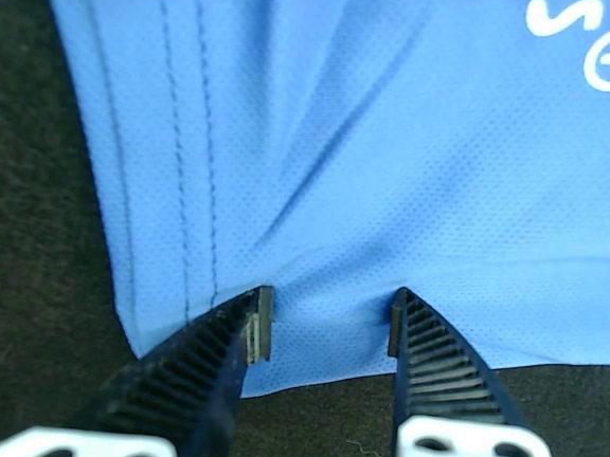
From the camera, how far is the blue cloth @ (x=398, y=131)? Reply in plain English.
Close to 11.6 cm.

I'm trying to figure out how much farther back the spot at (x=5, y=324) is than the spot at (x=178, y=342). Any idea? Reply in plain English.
3.5 cm.

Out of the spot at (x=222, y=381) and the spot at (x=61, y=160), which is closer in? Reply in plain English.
The spot at (x=222, y=381) is closest.

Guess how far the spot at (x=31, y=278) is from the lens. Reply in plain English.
It's roughly 13.0 cm from the lens.

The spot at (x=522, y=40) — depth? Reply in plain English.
Depth: 11.2 cm.

